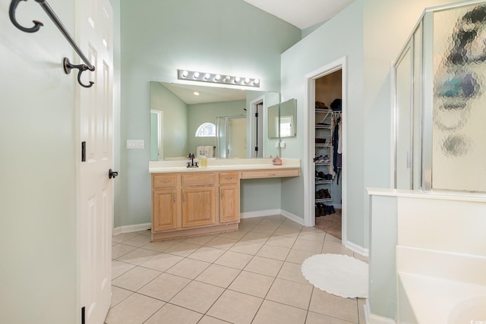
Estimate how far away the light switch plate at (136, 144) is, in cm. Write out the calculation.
Edge pixels: (126, 144), (144, 144)
Physical span ≈ 24.3 cm
Span in the image = 144 − 126 = 18 px
Focal length ≈ 230 px
Distance = focal length × physical span / span in the image = 230 × 24.3 / 18 = 310.5 cm
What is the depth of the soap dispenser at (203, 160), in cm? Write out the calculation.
Edge pixels: (202, 150), (203, 167)
Physical span ≈ 23.7 cm
Span in the image = √((203 − 202)² + (167 − 150)²) = 17 px
Distance = focal length × physical span / span in the image = 230 × 23.7 / 17 = 320.6 cm
